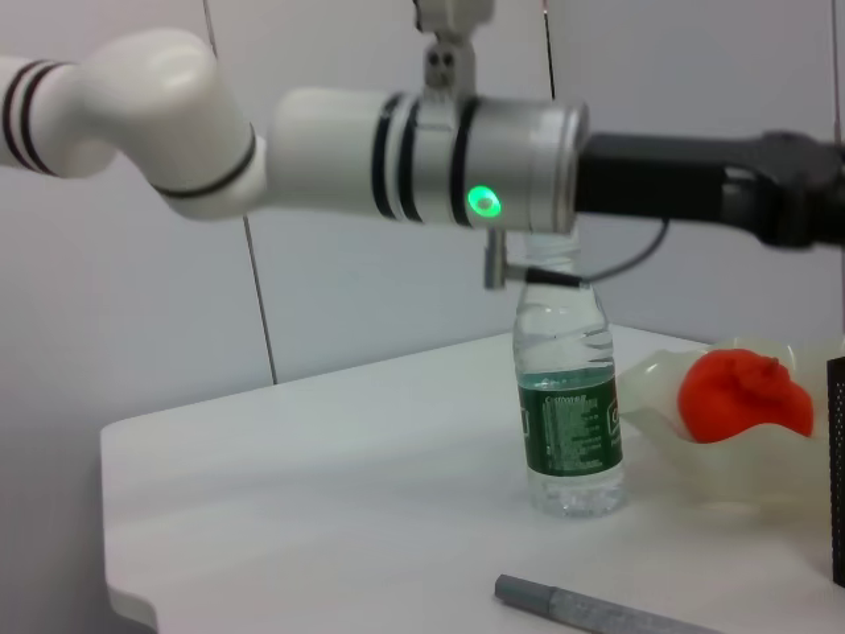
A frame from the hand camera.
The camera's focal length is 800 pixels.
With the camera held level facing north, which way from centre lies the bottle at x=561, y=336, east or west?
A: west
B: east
B
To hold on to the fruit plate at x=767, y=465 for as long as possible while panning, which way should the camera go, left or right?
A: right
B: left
A
